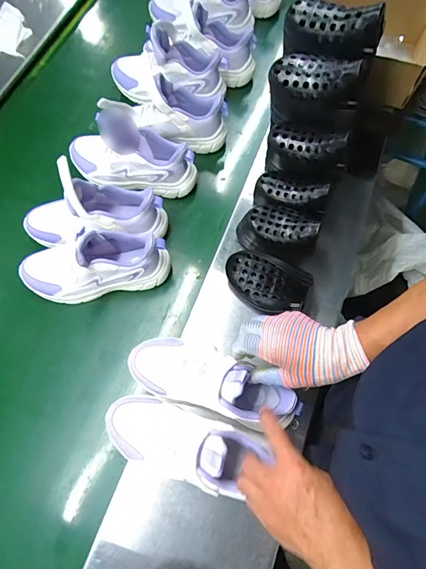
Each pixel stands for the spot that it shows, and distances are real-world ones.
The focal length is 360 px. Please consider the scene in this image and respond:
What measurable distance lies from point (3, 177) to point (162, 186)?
332 mm

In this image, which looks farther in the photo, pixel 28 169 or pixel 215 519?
pixel 28 169

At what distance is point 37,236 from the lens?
65.2 centimetres

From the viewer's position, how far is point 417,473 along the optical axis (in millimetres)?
263

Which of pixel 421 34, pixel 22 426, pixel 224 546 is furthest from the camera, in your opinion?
pixel 421 34

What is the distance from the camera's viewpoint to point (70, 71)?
0.84 meters

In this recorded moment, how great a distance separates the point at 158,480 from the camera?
50.9 cm

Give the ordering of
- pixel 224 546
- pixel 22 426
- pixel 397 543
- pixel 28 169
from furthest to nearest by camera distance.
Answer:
pixel 28 169, pixel 22 426, pixel 224 546, pixel 397 543

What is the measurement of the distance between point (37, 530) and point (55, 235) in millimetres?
459

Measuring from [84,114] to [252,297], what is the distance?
0.57 meters

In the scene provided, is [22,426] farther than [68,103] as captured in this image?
No

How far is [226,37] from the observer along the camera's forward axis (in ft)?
2.60

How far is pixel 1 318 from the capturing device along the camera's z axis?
63.5 cm

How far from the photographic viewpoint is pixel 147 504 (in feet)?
1.67

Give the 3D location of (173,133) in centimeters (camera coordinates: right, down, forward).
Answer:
(-7.9, -29.8, 71.7)

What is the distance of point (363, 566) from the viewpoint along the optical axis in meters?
0.32

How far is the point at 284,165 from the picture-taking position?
645 mm

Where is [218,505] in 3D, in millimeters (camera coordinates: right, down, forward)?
(8, 312, 514)

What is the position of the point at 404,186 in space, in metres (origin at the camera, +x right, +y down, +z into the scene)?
(0.715, -0.363, 1.356)

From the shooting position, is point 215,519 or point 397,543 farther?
point 215,519

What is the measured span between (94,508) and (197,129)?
0.67m

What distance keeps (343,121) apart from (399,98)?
10.66 inches

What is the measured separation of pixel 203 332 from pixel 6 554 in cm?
41.7
